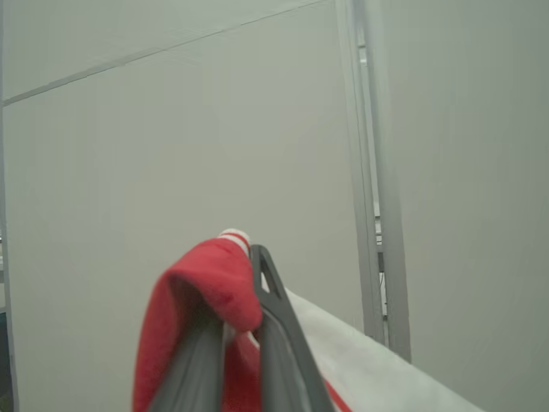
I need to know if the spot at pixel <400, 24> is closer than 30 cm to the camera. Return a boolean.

false

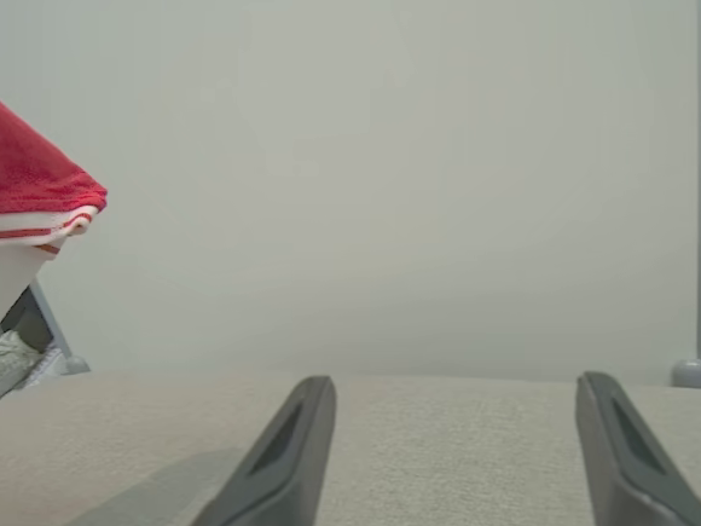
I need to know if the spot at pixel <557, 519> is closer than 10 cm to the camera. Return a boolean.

false

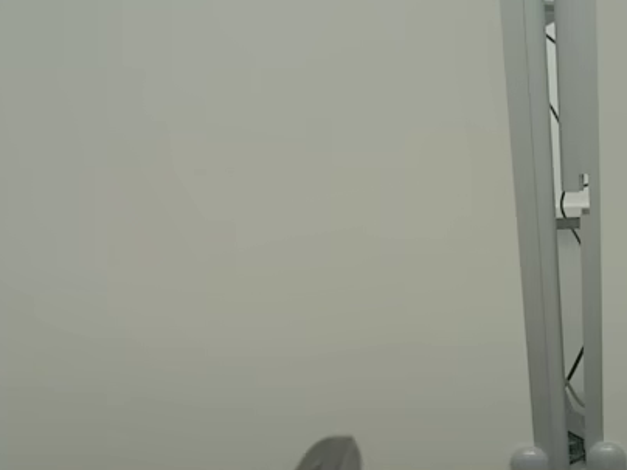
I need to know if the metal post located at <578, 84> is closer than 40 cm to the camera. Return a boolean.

false

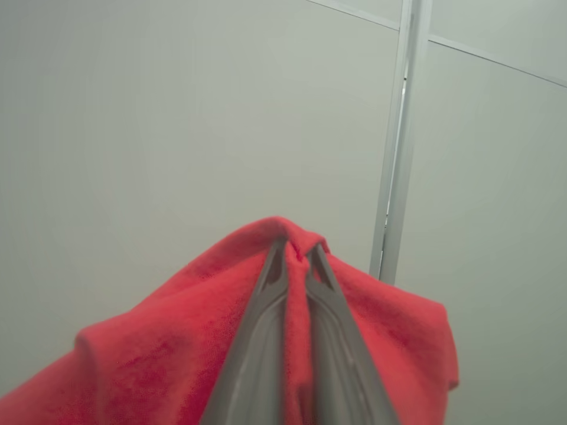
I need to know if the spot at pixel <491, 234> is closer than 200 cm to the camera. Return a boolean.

true

